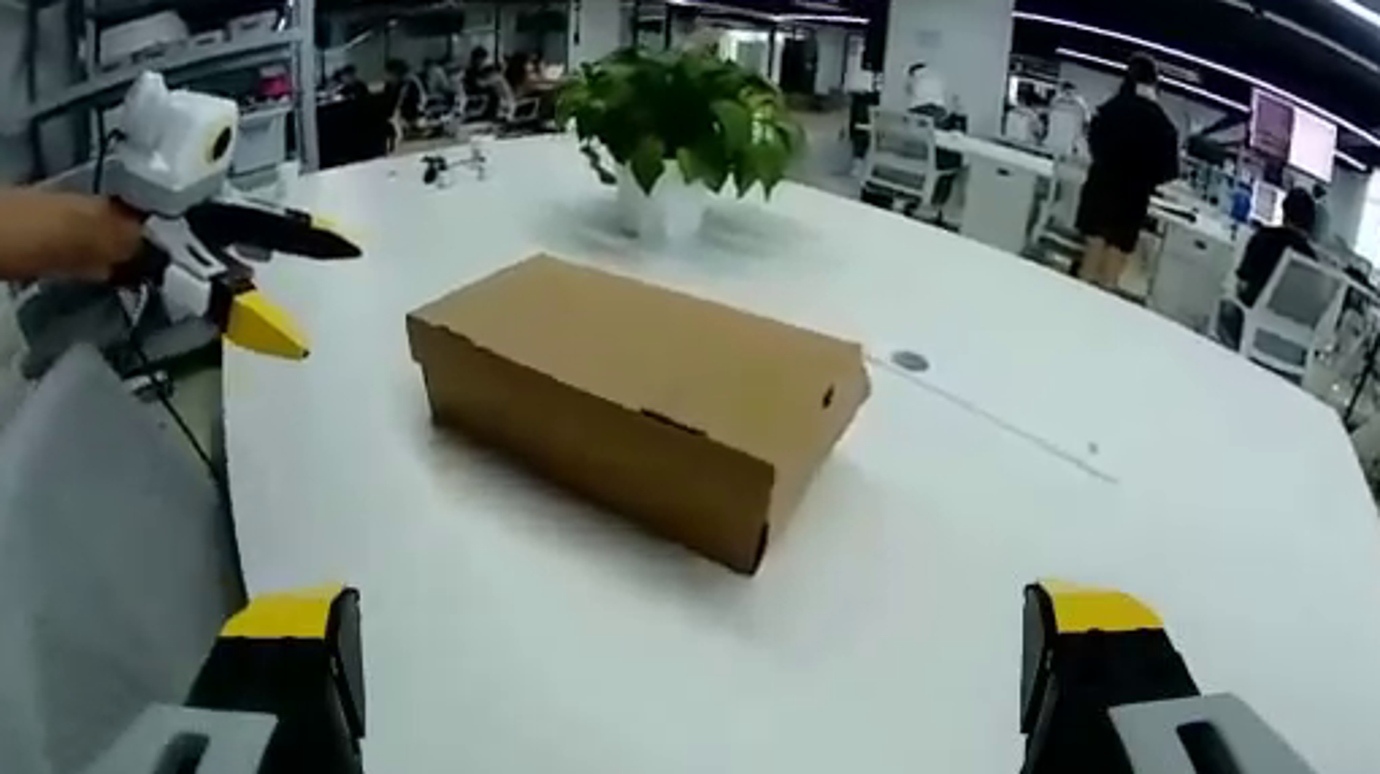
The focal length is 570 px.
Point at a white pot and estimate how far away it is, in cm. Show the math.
Pixel: (667, 217)
Edge pixels: (618, 202), (707, 202)
Span in the image = 707 − 618 = 89 px
True span ≈ 13.7 cm
Distance from the camera = focal length × true span / span in the image = 570 × 13.7 / 89 = 87.7 cm
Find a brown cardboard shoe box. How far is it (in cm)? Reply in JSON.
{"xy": [672, 407], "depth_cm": 31.0}
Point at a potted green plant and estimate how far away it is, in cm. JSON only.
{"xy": [691, 125], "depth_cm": 74.2}
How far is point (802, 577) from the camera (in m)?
0.32
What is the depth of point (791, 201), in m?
1.14
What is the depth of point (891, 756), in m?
0.21
